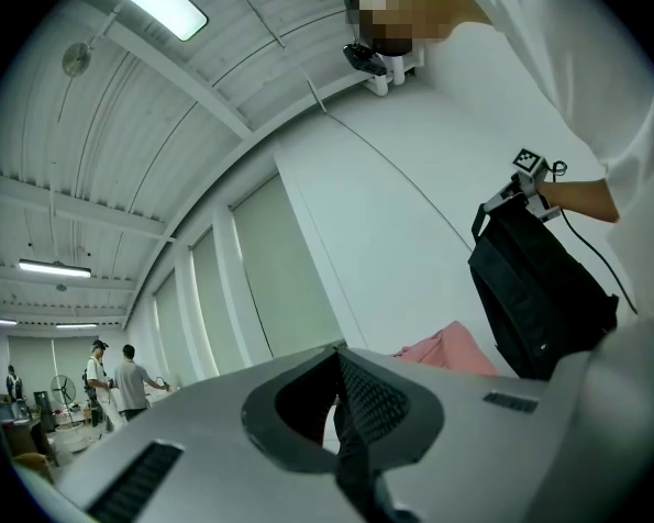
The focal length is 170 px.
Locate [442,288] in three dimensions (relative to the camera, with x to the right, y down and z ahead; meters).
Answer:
(0.635, 0.149, 0.791)

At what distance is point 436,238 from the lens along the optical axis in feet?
2.807

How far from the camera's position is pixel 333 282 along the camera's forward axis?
3.374 feet

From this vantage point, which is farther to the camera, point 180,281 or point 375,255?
point 180,281

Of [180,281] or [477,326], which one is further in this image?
[180,281]

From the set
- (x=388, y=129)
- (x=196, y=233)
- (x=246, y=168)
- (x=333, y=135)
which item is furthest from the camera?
(x=196, y=233)

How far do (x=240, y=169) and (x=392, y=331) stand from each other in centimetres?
211.8

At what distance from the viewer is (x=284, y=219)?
1611 mm

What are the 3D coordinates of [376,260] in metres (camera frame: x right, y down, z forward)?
(0.297, -0.004, 0.970)

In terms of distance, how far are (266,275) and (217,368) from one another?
56.97 inches

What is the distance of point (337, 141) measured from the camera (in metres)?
1.317

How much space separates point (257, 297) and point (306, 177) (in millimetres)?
1208

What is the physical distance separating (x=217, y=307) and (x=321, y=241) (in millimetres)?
1647

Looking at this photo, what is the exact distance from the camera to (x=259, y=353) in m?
1.293

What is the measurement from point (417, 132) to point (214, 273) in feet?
8.736

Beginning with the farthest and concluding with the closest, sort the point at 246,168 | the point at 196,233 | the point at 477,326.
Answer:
the point at 196,233 > the point at 246,168 > the point at 477,326

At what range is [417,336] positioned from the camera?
787mm

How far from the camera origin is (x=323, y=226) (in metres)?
1.154

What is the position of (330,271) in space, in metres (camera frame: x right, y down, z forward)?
(0.021, 0.067, 1.059)

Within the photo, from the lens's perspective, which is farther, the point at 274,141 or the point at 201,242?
the point at 201,242

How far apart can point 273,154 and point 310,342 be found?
188.1 centimetres

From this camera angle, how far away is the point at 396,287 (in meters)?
0.893

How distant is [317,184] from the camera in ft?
4.185
